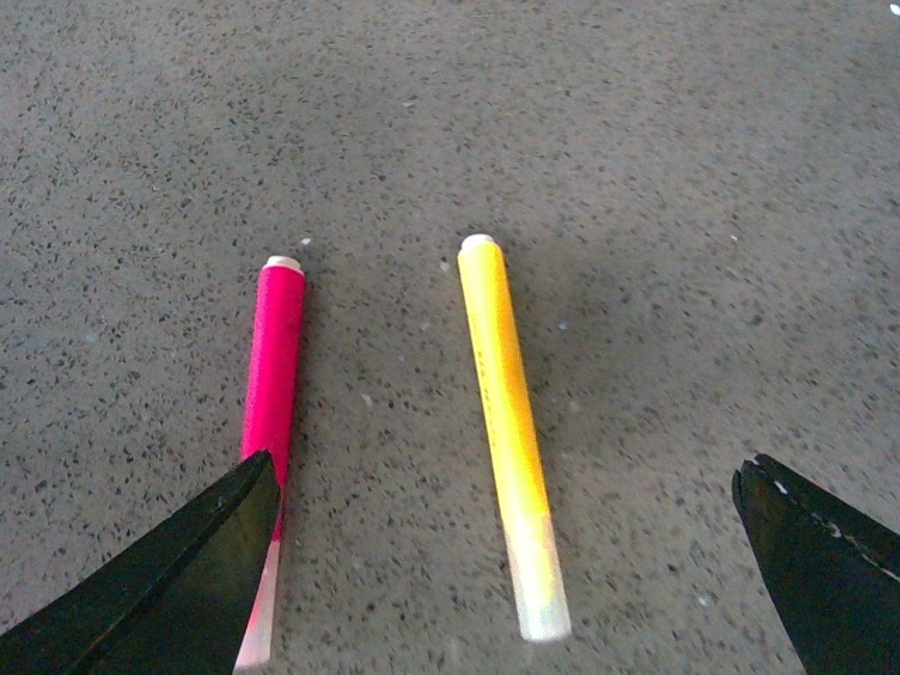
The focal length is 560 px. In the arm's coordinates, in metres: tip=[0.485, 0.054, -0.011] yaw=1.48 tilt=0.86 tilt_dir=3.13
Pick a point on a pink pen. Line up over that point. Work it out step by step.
Pink pen: pixel (283, 281)
Where the gripper would land: (494, 499)
Offset right in the image: about -0.073 m
Offset up in the image: about 0.072 m
Image right, in the arm's axes = (cos(yaw), sin(yaw)) = (cos(1.48), sin(1.48)) = (0.091, 0.996)
Image up, in the arm's axes = (-sin(yaw), cos(yaw)) = (-0.996, 0.091)
Move = offset right * image right + offset up * image up = -0.073 * (0.091, 0.996) + 0.072 * (-0.996, 0.091) = (-0.078, -0.066) m
New position = tip + move = (0.485, 0.054) + (-0.078, -0.066) = (0.407, -0.012) m
Length of the move = sqrt((-0.078)^2 + (-0.066)^2) = 0.102 m
Lined up already (within 0.02 m)? 0.102 >= 0.02, so no
